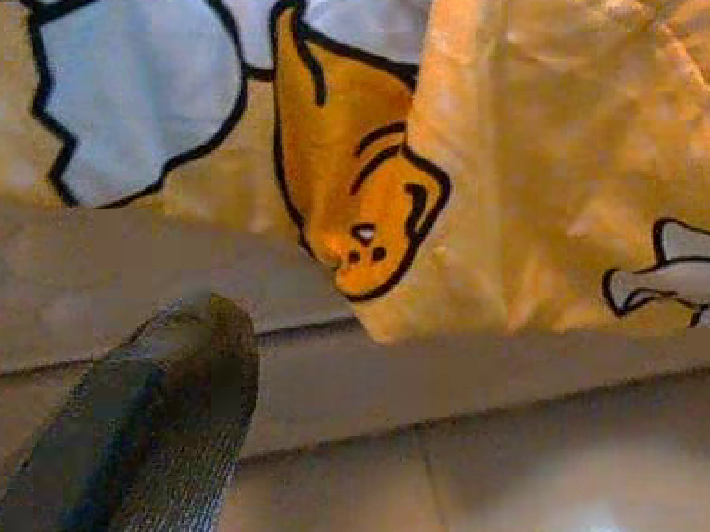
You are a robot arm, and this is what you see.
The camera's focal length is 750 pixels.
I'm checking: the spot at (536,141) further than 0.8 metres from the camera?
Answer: No
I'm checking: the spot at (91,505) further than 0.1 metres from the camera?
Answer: No
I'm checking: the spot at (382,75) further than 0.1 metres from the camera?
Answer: Yes
